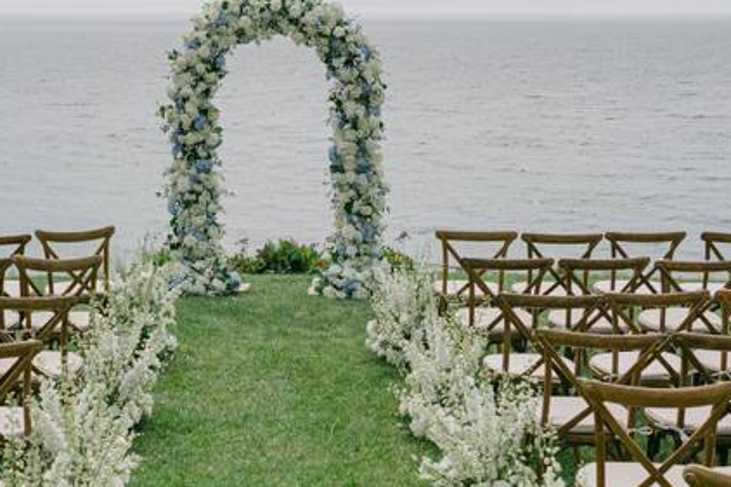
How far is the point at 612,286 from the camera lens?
9.66 metres

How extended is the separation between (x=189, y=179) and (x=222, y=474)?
606 centimetres

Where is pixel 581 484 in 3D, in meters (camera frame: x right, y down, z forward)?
(0.97, 1.08, 5.71)

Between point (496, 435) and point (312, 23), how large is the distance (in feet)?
24.7

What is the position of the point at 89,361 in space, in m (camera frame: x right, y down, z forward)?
(-1.74, 0.74, 7.64)

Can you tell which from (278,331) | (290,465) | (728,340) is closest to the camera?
(728,340)

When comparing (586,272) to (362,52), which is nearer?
(586,272)

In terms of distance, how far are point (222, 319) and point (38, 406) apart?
521 cm

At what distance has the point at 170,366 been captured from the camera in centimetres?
993

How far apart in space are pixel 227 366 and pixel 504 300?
3.30 meters

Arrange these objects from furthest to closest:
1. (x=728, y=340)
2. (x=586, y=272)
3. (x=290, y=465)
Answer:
(x=586, y=272), (x=290, y=465), (x=728, y=340)

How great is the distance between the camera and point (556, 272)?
902 cm

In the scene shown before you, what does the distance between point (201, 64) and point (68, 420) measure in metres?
7.28

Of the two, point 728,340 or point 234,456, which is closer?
point 728,340

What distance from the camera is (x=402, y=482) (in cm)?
734

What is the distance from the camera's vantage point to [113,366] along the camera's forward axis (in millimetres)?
7988

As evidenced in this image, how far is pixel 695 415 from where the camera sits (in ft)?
23.3

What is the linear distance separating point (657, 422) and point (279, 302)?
6.57 meters

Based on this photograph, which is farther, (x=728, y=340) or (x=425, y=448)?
(x=425, y=448)

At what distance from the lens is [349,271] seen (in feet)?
42.5

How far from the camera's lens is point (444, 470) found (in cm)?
664

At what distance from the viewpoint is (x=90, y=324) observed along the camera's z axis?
8.66 metres

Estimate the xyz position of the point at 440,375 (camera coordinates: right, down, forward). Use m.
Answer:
(0.47, 0.82, 7.83)
